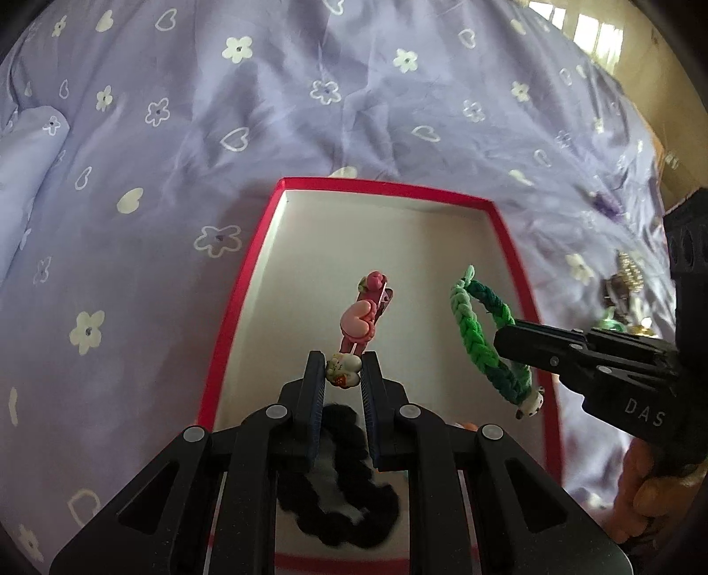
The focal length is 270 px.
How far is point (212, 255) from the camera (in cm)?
20.2
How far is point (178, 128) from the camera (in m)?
0.264
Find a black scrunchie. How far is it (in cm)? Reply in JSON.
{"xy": [377, 502], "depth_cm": 10.6}
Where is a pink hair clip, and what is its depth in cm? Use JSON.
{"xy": [357, 324], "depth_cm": 12.5}
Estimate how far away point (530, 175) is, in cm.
30.3
